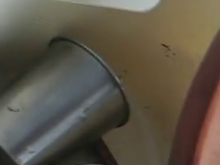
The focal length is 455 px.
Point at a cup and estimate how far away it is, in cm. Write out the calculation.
Pixel: (59, 105)
Endpoints: (30, 72), (74, 148)
Span in pixels = √((74 - 30)² + (148 - 72)²) = 88 px
Real span ≈ 5.6 cm
Depth = focal length · real span / span in pixels = 455 · 5.6 / 88 = 29.0 cm
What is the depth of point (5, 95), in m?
0.284
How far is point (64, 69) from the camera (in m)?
0.294
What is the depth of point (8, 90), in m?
0.287
